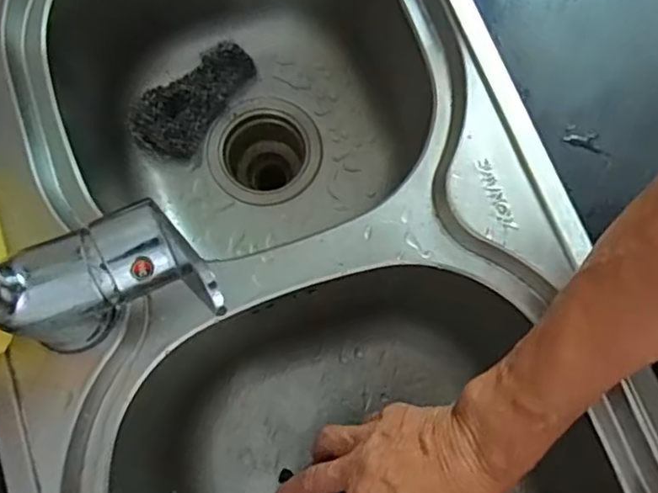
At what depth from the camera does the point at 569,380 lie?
1.088ft

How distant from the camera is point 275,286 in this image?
1.345ft

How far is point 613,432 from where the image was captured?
0.379 meters

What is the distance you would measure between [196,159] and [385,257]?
0.266m

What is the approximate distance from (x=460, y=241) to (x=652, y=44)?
0.649 feet

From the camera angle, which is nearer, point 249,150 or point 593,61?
point 593,61

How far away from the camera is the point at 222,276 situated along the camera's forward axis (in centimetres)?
40.8

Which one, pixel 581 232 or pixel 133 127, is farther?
pixel 133 127

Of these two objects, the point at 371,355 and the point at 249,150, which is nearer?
the point at 371,355

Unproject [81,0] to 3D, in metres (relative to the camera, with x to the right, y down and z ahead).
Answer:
(-0.221, -0.220, 0.564)

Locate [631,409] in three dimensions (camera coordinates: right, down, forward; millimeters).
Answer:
(177, 95, 371)

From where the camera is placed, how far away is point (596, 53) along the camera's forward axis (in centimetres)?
43.8

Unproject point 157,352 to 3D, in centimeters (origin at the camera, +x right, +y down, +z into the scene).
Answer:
(-10.9, 6.7, 40.1)

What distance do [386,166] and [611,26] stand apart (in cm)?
22.1

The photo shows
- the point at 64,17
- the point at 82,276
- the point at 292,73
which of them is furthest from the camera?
the point at 292,73

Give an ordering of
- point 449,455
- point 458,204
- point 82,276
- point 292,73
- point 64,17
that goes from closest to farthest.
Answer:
point 82,276 → point 449,455 → point 458,204 → point 64,17 → point 292,73

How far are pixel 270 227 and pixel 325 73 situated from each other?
6.43 inches

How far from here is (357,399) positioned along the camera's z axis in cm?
57.3

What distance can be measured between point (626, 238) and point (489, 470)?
145 mm

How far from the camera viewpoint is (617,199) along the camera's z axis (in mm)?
401

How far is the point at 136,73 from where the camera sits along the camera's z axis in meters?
0.606

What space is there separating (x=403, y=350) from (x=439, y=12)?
0.282m

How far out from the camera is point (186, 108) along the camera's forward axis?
1.929 ft
